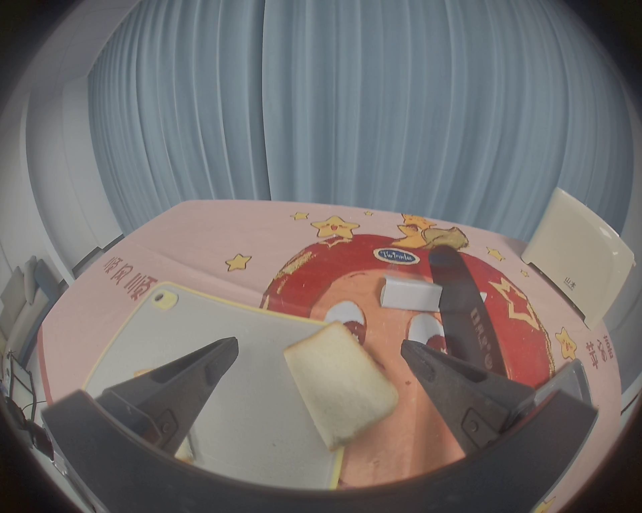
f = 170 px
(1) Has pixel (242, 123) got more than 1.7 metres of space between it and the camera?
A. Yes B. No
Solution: B
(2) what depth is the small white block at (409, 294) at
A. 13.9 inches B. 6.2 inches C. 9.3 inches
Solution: B
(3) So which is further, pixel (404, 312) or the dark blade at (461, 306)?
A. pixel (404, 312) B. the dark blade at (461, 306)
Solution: A
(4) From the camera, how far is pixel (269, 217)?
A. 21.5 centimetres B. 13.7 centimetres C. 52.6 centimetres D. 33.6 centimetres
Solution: D
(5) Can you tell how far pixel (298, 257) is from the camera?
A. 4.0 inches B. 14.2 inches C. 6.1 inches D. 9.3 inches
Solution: D
